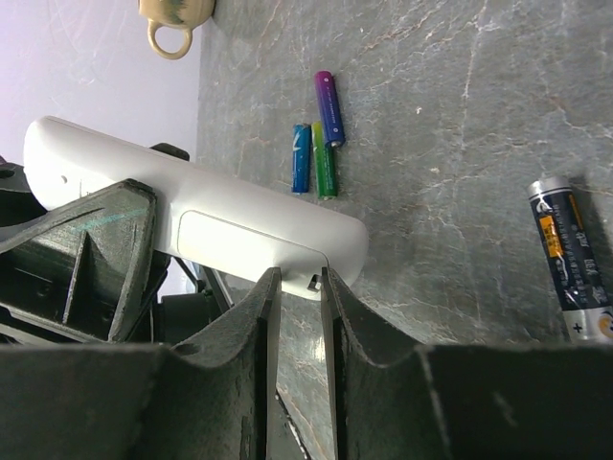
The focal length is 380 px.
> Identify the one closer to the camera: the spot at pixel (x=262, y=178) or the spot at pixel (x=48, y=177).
The spot at pixel (x=48, y=177)
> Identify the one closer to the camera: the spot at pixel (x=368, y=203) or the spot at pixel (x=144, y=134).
The spot at pixel (x=368, y=203)
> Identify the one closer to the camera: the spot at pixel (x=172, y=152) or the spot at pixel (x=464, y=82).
The spot at pixel (x=464, y=82)
